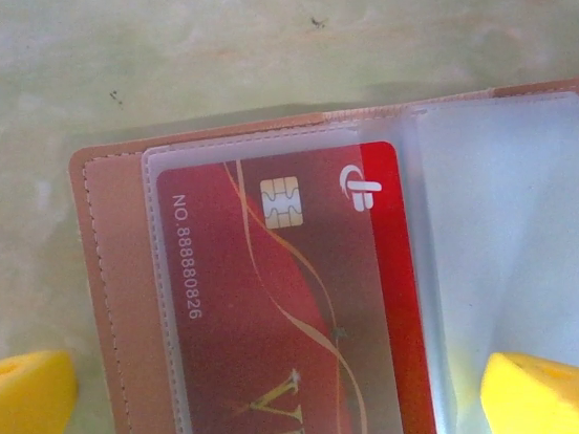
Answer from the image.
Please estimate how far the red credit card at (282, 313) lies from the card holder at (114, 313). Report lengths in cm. It's about 3.8 cm.
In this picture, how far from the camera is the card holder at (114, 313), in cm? Depth: 9.1 cm.
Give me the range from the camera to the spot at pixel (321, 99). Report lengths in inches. It's 4.1 in away.
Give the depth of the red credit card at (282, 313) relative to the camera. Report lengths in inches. 3.6 in from the camera.
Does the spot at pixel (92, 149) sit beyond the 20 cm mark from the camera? no
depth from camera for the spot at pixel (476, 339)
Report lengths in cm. Estimated at 9.8 cm.
